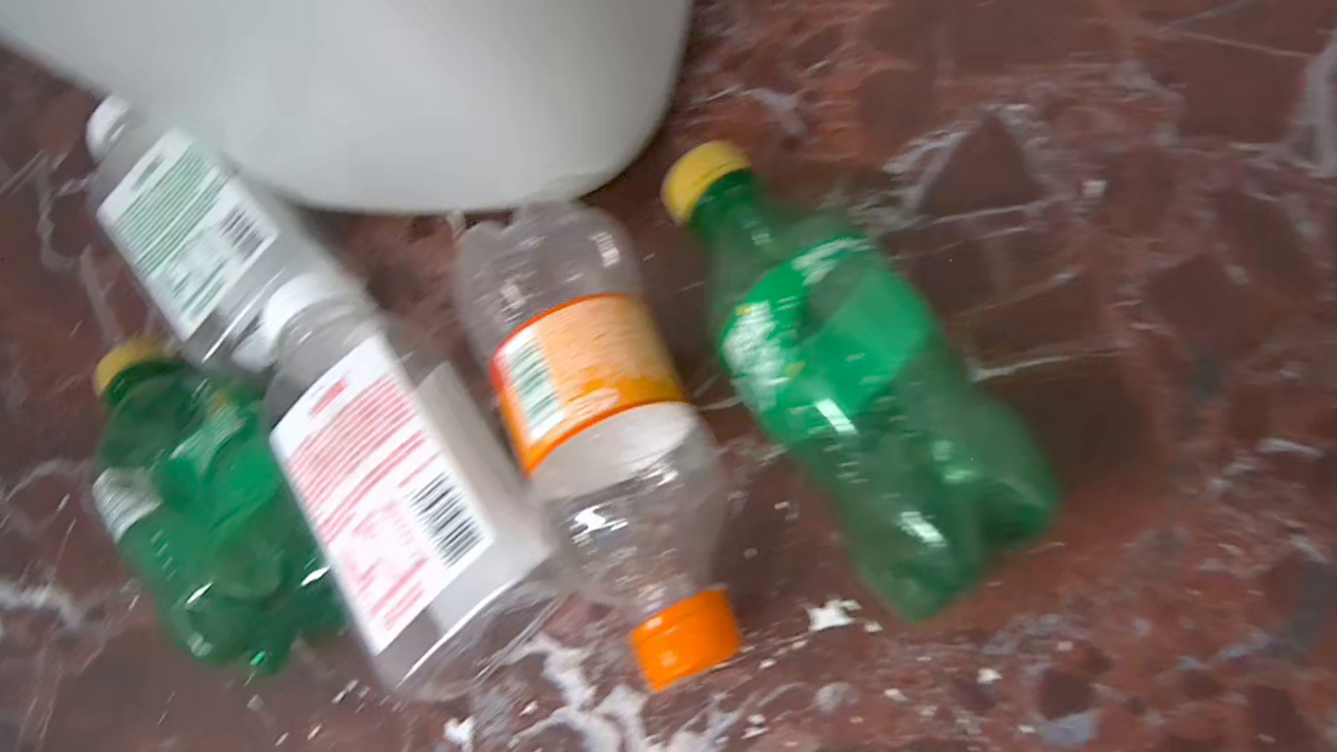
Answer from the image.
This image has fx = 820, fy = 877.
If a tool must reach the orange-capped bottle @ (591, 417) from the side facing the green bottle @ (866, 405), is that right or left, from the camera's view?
right

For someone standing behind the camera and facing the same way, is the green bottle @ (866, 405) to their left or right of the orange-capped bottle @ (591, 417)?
right

